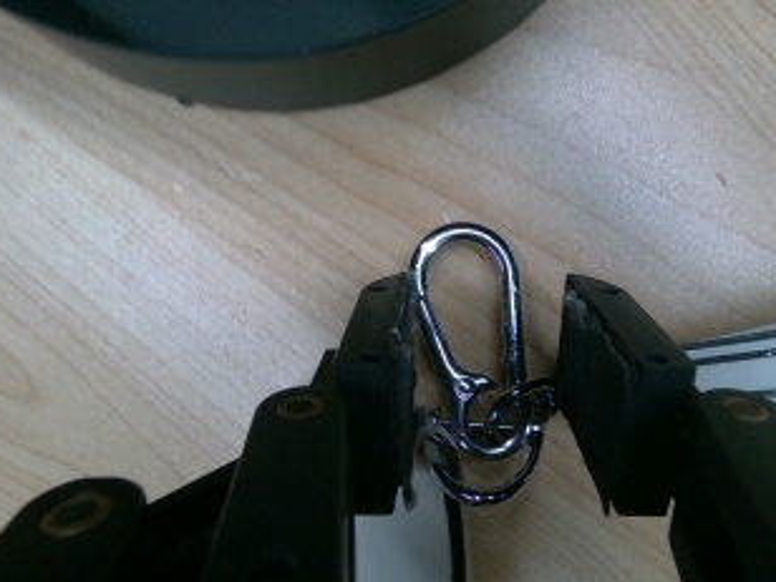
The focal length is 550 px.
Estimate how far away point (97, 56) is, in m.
0.088
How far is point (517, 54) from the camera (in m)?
0.109
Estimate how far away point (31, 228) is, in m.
0.109
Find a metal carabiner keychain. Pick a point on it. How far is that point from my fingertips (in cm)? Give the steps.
Where the fingertips would meet: at (485, 334), depth: about 11.2 cm
Metal carabiner keychain: at (492, 439), depth: about 10.6 cm
Forward = object depth - fingertip depth = 10.6 - 11.2 = -0.6 cm
Right of the fingertips: about 0.1 cm
Down from the fingertips: about 2.0 cm
Straight-line distance = sqrt(forward^2 + right^2 + down^2) = sqrt((-0.6)^2 + 0.1^2 + 2.0^2) = 2.1 cm
